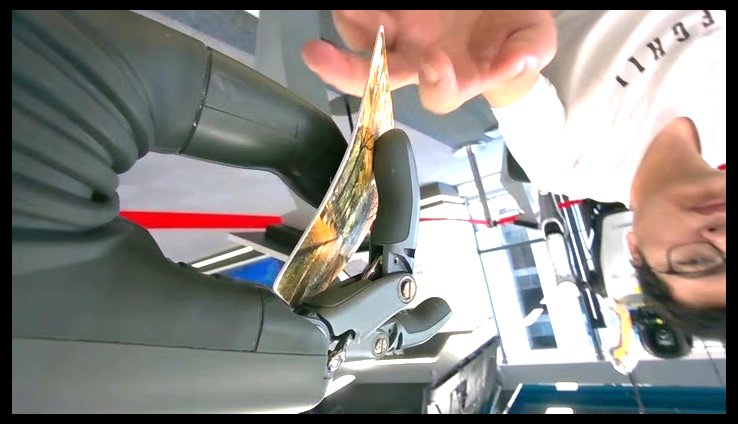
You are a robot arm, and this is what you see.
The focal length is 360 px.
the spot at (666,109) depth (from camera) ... 1.9 feet
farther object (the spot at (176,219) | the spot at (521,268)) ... The spot at (521,268)
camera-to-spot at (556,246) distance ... 5.4 feet
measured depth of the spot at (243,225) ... 4.0 feet
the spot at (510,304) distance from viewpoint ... 19.1 feet
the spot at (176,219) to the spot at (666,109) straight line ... 3.8 feet
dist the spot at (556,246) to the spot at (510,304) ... 15.0 feet
